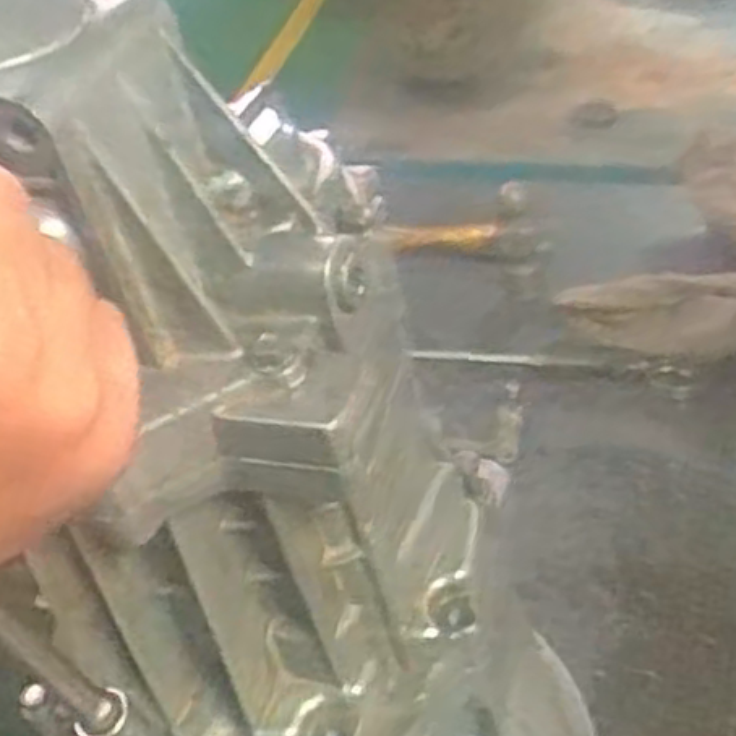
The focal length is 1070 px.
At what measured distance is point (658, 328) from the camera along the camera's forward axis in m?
1.016

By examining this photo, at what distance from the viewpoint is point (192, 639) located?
44.8 cm

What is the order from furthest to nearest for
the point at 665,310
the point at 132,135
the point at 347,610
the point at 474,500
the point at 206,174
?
the point at 665,310 > the point at 474,500 > the point at 347,610 > the point at 206,174 > the point at 132,135

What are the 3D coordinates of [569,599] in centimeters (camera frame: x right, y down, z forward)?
(15.2, 17.4, 79.8)

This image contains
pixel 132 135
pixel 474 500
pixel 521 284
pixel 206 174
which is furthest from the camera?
pixel 521 284

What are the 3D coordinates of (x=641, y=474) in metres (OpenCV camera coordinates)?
(0.231, 0.090, 0.900)

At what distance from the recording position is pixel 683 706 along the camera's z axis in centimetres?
72.0

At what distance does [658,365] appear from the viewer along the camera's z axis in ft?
3.282

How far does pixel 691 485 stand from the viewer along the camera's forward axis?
0.886 metres

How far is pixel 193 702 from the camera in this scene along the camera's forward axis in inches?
17.54

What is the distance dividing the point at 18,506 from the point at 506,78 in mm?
1435

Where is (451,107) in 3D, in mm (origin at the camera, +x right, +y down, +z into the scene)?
(123, -382, 1585)

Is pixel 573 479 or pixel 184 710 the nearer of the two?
pixel 184 710

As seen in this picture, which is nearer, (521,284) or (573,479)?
(573,479)

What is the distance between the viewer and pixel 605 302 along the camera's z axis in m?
1.030

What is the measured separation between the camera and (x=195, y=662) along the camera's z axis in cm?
45.0

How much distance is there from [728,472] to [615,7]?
1144 millimetres

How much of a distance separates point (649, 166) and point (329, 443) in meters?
1.101

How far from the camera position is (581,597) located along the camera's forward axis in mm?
799

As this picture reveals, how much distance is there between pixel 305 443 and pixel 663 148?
3.685 ft

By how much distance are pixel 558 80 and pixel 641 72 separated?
122 mm

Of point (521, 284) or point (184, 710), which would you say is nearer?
point (184, 710)

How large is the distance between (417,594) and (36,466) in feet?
0.859
